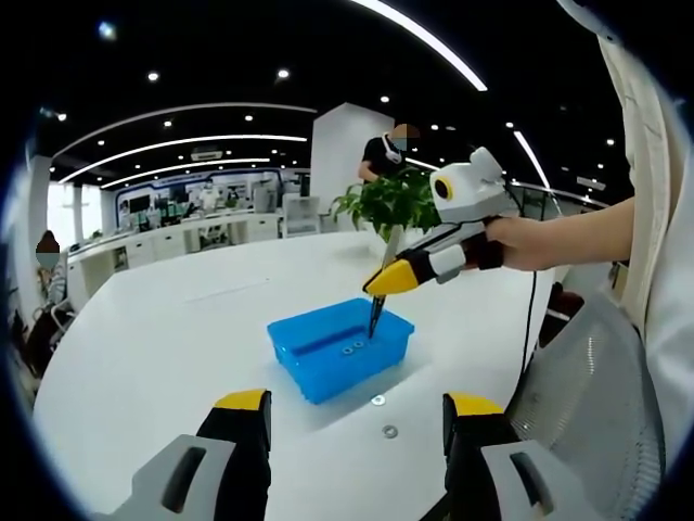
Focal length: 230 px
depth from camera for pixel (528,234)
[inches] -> The camera sees pixel (528,234) at a depth of 7.4 inches.
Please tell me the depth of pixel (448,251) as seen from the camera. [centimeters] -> The estimated depth of pixel (448,251) from the camera is 19.5 centimeters.
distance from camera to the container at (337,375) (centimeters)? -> The camera sees the container at (337,375) at a depth of 23.5 centimeters.
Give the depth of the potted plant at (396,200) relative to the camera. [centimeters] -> Along the camera's viewing axis, the potted plant at (396,200) is 70.5 centimeters out.
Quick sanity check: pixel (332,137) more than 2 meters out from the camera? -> Yes.
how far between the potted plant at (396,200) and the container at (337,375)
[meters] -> The direct distance between the potted plant at (396,200) and the container at (337,375) works out to 0.615 meters.
